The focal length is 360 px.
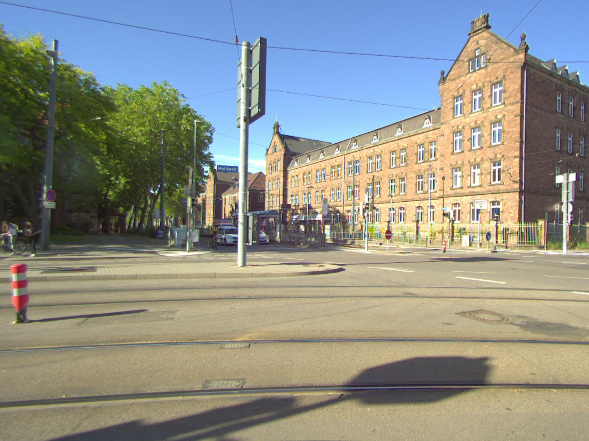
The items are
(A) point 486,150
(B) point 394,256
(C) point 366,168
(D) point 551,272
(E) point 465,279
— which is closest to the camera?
(E) point 465,279

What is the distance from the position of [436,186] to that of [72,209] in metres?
54.0

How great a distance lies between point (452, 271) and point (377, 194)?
42268 mm

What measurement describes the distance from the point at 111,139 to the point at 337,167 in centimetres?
3898

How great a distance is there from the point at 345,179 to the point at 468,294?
173 ft

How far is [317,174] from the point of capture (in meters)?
68.1

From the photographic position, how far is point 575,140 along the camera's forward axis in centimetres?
3844

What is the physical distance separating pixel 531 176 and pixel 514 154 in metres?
3.19

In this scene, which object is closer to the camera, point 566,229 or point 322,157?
point 566,229

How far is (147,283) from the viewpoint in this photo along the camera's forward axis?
8548 millimetres

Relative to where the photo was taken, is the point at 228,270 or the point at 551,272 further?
the point at 551,272

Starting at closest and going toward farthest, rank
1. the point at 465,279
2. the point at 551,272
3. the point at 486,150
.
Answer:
the point at 465,279 < the point at 551,272 < the point at 486,150

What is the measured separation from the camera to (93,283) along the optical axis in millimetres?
8587

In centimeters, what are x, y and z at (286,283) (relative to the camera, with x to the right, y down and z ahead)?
(-17, 146, 878)

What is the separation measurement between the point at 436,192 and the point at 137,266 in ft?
129

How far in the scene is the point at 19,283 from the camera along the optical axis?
562 cm

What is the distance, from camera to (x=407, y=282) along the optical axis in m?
9.22

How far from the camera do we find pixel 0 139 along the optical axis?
20.4 meters

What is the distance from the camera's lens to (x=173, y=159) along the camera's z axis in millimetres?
41546

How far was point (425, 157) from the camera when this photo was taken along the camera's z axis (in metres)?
44.4

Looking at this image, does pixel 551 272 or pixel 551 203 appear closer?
pixel 551 272

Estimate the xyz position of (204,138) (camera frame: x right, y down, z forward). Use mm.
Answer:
(-11676, -10339, 48546)

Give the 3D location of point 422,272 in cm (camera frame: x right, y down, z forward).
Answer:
(389, 151, 1074)
